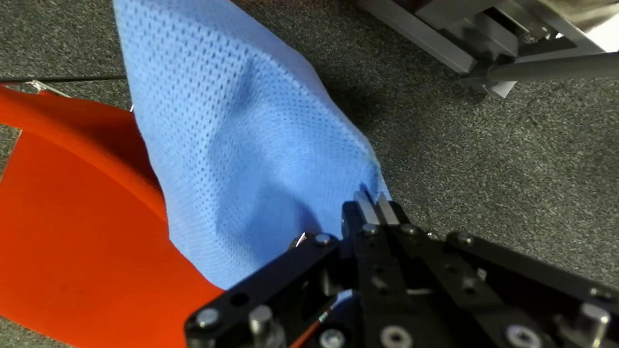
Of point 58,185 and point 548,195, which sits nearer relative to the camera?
point 58,185

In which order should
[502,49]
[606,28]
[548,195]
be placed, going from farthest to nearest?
[548,195] > [502,49] > [606,28]

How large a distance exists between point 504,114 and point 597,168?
36.9 cm

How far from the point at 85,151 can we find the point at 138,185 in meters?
0.045

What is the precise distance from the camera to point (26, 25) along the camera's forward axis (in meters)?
0.897

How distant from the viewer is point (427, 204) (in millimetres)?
1060

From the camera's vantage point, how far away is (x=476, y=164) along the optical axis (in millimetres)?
1034

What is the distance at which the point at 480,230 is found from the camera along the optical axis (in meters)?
1.089

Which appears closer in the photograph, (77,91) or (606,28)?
(606,28)

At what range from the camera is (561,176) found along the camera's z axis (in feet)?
3.456

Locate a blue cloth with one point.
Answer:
(251, 135)

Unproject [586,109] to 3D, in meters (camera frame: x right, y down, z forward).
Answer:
(0.856, -0.195, 1.005)

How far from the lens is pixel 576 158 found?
3.416ft

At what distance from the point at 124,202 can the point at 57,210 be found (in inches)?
4.40

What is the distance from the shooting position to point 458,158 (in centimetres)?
102.8

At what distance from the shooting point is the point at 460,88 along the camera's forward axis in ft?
3.207

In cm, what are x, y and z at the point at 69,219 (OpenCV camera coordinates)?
(-40.1, 7.8, 56.5)

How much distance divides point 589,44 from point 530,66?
0.102 meters
